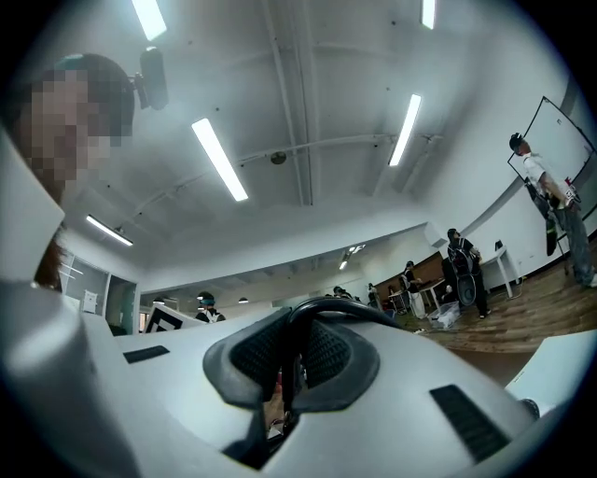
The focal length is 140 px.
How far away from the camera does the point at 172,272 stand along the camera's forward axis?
3041 mm

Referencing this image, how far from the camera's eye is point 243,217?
348.6 centimetres

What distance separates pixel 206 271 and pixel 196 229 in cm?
138.3

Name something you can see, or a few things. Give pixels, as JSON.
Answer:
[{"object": "thin black strap", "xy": [330, 303]}]

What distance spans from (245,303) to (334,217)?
17.425ft

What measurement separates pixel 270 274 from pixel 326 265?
255.3 centimetres

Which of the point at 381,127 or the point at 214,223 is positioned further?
the point at 214,223

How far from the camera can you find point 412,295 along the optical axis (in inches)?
117.17

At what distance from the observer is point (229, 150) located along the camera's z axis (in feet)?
6.750

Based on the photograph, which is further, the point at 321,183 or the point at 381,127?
the point at 321,183

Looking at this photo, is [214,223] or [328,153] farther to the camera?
[214,223]

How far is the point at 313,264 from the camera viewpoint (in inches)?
232.48

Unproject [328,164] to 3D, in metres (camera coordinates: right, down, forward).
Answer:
(0.676, -1.467, 2.689)

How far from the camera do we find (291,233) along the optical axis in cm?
314.8

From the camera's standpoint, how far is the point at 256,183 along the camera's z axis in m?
2.809

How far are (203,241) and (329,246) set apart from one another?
3.165m

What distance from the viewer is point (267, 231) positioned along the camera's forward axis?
3250 mm

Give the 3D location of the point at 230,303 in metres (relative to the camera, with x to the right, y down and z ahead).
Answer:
(-2.989, 3.126, 5.761)
